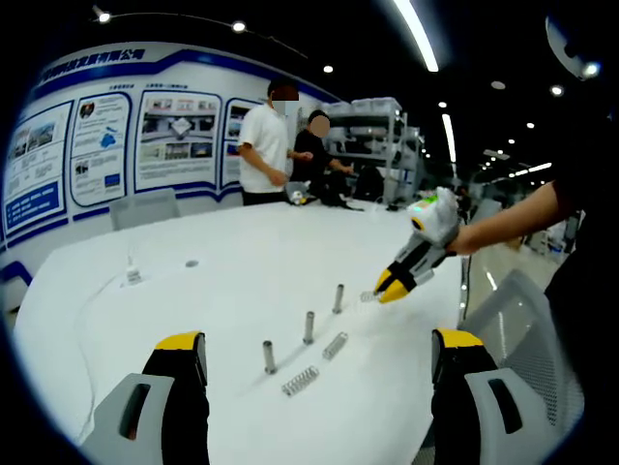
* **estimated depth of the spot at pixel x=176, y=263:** 46 cm
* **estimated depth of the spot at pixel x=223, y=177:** 214 cm
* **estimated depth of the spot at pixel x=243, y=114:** 203 cm
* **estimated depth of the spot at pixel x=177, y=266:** 45 cm
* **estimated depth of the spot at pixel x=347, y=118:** 241 cm
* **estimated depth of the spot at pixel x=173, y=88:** 127 cm
